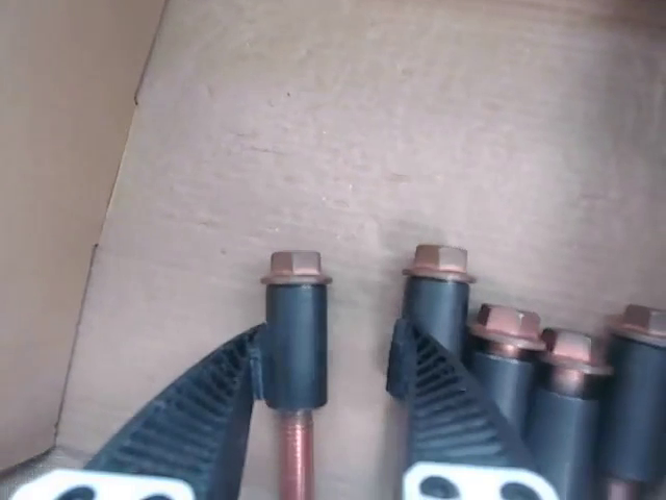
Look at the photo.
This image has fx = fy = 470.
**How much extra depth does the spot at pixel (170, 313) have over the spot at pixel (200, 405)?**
6.3 centimeters.

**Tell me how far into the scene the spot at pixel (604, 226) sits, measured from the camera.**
14.3 centimeters.

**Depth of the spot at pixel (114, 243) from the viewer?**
16.2 centimeters.

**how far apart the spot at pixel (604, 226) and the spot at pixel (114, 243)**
15.9 centimeters.

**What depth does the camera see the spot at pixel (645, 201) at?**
14.2 centimeters.

